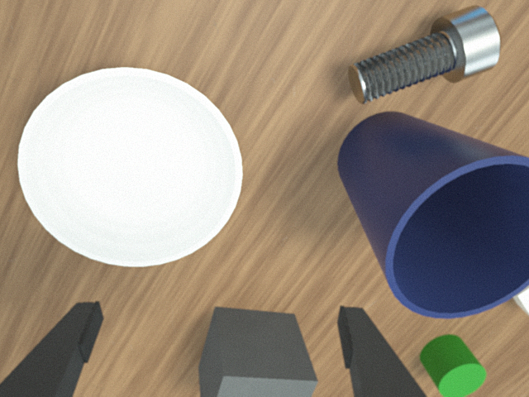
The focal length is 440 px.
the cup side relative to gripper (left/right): right
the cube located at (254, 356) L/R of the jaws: right
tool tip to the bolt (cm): 15.0
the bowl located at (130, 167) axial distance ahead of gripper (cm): 10.5
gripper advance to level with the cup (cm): 8.8
